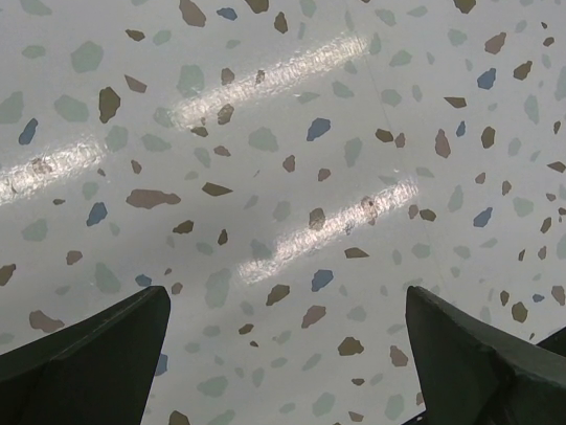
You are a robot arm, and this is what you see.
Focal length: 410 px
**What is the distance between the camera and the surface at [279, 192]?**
27.1 centimeters

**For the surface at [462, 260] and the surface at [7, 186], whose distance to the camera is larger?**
the surface at [462, 260]

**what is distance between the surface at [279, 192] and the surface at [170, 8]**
12.7 centimeters

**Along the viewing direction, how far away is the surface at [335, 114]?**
27.3 centimeters

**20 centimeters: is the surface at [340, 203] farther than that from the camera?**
yes

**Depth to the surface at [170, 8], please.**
24.8 centimeters

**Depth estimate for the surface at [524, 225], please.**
31.1 centimeters

